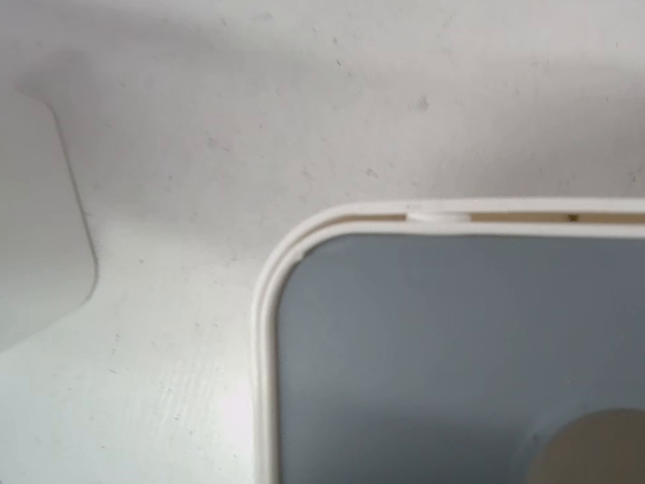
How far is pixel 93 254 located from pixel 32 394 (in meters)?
0.081

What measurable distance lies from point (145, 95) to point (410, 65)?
0.147 m

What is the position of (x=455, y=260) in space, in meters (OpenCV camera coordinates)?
(0.020, 0.003, 0.066)

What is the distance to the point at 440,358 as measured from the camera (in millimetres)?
67

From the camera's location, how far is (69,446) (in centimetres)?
25.2

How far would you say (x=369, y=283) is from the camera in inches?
2.70

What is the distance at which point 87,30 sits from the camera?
280 mm

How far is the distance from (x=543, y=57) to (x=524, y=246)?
0.160 m

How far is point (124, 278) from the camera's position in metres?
0.252

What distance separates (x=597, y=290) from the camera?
0.063 meters

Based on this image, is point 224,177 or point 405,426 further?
point 224,177

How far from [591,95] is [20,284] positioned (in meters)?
0.270

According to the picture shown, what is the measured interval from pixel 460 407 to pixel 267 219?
16.8 cm

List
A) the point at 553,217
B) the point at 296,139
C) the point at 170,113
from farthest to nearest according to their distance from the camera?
the point at 170,113, the point at 296,139, the point at 553,217

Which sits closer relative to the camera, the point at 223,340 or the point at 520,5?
the point at 520,5

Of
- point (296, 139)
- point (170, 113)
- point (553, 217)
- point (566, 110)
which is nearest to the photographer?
point (553, 217)

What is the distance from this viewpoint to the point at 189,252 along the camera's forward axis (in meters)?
0.239

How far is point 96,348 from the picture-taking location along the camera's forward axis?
0.253 meters

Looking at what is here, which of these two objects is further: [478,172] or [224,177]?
[224,177]

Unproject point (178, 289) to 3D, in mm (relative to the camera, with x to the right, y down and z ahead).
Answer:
(-73, 23, 239)

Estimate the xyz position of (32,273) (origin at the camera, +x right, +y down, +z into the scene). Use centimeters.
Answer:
(-14.0, 1.5, 23.1)

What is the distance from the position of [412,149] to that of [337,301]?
0.149 meters

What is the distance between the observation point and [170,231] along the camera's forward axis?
245 mm
